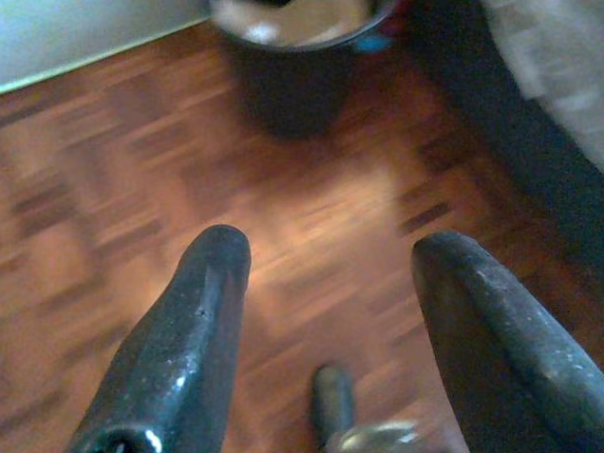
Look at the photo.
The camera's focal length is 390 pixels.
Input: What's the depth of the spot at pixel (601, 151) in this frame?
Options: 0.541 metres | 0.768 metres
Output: 0.541 metres
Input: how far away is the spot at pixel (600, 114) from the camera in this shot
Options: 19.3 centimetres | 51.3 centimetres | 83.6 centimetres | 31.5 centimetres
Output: 51.3 centimetres
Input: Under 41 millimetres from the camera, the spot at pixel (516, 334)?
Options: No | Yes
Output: No
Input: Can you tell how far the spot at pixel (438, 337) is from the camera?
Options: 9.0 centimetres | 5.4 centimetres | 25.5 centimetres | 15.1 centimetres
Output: 9.0 centimetres
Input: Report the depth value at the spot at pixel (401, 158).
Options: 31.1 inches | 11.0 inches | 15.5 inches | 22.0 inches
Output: 31.1 inches
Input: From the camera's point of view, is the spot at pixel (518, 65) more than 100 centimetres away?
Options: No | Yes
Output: No
